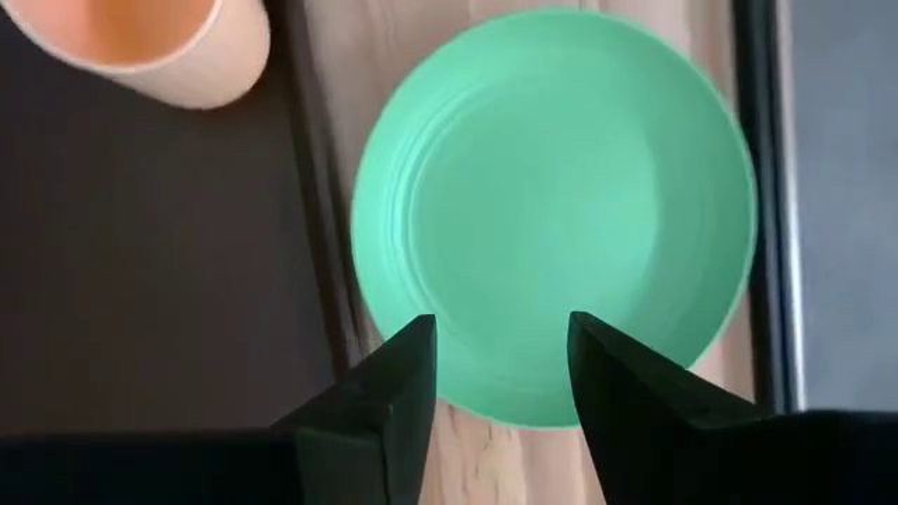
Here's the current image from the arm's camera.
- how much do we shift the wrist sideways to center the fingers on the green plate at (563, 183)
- Right 6.0 cm.
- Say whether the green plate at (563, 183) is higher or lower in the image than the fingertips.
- Higher.
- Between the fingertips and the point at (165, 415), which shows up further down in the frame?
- The point at (165, 415).
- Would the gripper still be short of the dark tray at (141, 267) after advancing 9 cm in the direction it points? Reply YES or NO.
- YES.
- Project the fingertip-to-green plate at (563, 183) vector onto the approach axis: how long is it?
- 20.3 cm.
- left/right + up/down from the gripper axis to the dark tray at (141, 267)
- Left 19.9 cm, down 4.6 cm.
